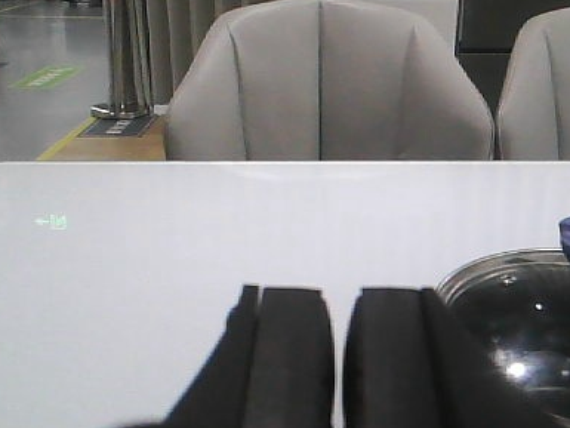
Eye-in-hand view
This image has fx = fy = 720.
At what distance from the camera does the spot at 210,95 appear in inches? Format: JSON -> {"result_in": 42.4}
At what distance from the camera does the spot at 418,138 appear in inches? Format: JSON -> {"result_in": 43.6}
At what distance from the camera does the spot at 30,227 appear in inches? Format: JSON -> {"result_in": 27.4}
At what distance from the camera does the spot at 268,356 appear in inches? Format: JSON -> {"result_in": 3.7}
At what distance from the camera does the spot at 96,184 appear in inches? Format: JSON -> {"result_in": 31.4}
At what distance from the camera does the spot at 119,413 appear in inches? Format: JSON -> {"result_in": 17.4}
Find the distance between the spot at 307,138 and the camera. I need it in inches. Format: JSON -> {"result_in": 46.0}
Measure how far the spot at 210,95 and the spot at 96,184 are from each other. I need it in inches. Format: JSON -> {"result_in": 12.8}
